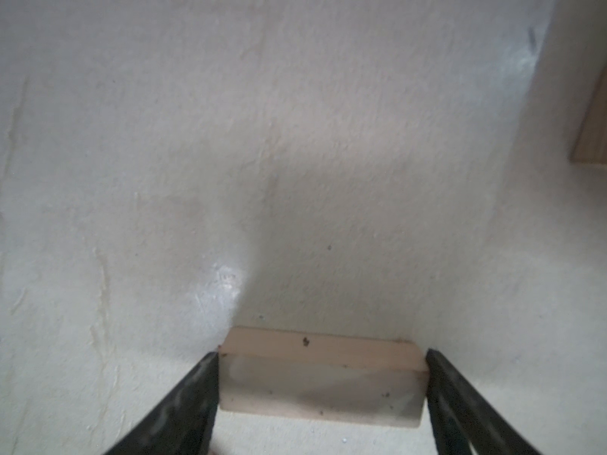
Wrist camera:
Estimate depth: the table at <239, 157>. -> The depth is 9.0 centimetres.
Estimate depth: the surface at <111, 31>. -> The depth is 8.5 centimetres.
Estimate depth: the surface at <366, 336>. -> The depth is 10.2 centimetres.
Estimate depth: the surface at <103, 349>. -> The depth is 11.5 centimetres.
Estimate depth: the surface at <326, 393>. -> The depth is 9.1 centimetres.
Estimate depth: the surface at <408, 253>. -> The depth is 9.2 centimetres.
